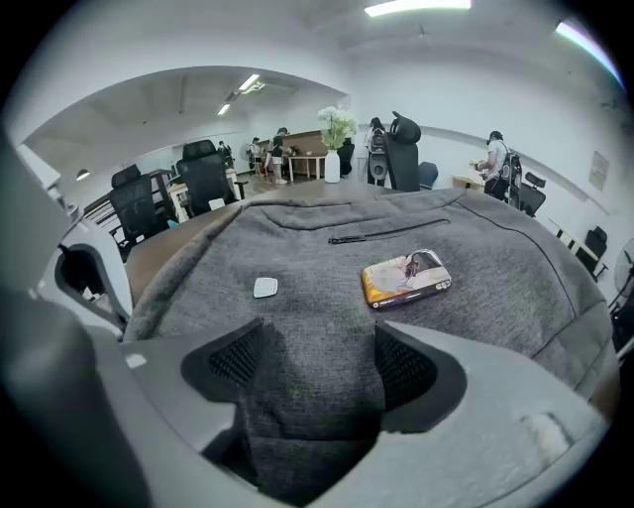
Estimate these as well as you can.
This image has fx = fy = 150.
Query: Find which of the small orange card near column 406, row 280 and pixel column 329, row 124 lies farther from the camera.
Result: pixel column 329, row 124
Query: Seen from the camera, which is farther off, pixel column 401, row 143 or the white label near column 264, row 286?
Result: pixel column 401, row 143
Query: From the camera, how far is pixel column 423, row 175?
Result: 2251 millimeters
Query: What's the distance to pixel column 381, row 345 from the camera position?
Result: 70 millimeters
